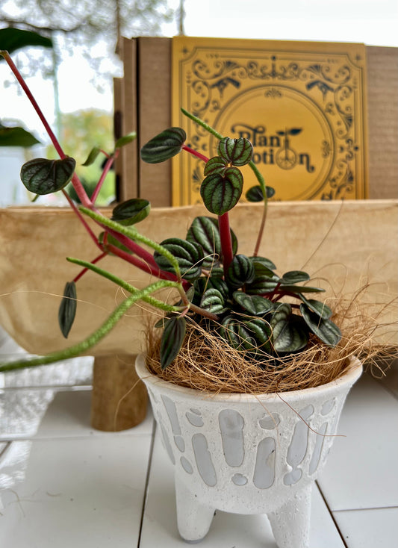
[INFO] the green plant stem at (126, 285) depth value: 33 centimetres
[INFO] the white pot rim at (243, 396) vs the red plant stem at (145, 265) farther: The red plant stem
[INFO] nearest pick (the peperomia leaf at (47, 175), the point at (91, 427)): The peperomia leaf at (47, 175)
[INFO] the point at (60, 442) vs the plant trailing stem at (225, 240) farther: The point at (60, 442)
